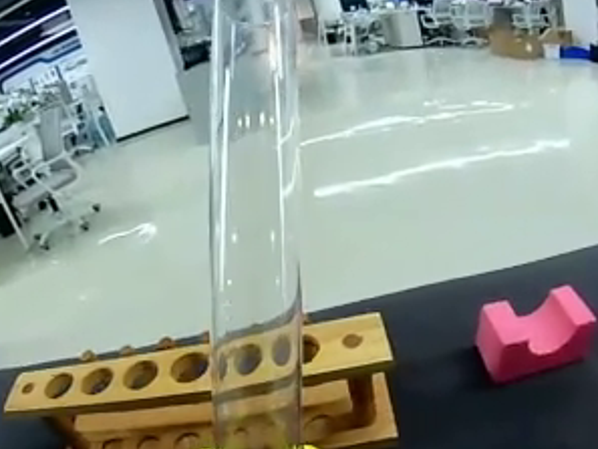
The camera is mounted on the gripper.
<question>Would the spot at pixel 248,303 be farther from the viewpoint than the block at pixel 536,333?</question>
<answer>No</answer>
<question>Measure the spot at pixel 548,19 to the tube at pixel 254,333, straight line. Give it in meters. Leave out the unit.</question>
<answer>6.77</answer>
<question>Which one is farther, camera-wise: the tube at pixel 254,333 or the spot at pixel 327,272?</question>
<answer>spot at pixel 327,272</answer>
<question>Measure the straight-line distance from the block at pixel 536,333 to the spot at pixel 123,296. Give it in meters. Leave out the unit.</question>
<answer>1.97</answer>
<question>What's the camera's distance to the spot at pixel 570,192 (meters)? Leave out the unit.</question>
<answer>2.02</answer>
<question>camera to the spot at pixel 548,19 distance pls
Give it in meters. Leave out the unit.</question>
<answer>4.88</answer>
